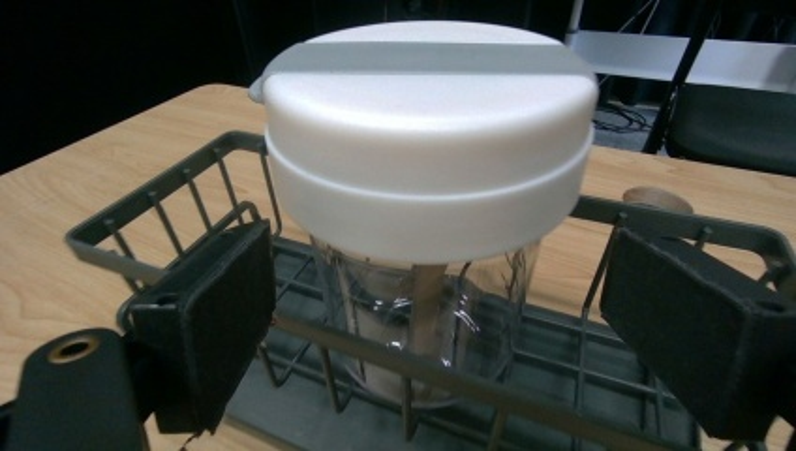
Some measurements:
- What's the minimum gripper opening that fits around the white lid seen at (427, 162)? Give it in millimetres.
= 41
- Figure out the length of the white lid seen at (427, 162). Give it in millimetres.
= 69
